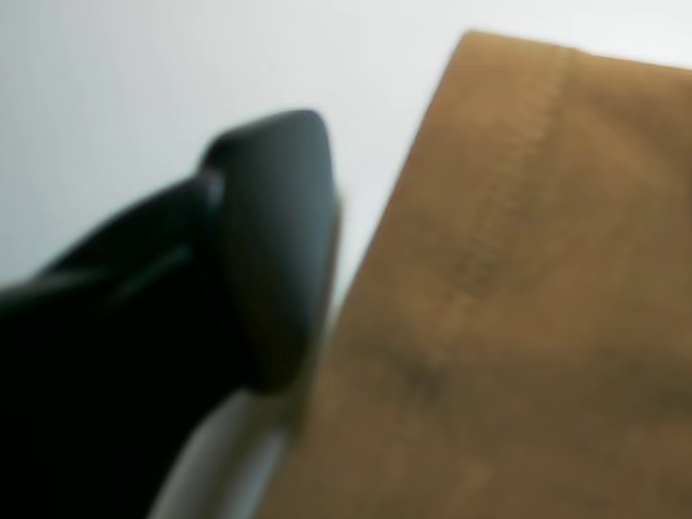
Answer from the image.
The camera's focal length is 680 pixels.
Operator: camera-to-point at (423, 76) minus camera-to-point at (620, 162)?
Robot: about 1.1 in
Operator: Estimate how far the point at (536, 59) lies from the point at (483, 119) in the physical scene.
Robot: about 0.6 in
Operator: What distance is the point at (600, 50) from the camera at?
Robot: about 4.5 in
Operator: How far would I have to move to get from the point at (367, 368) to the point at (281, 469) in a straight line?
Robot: about 0.7 in
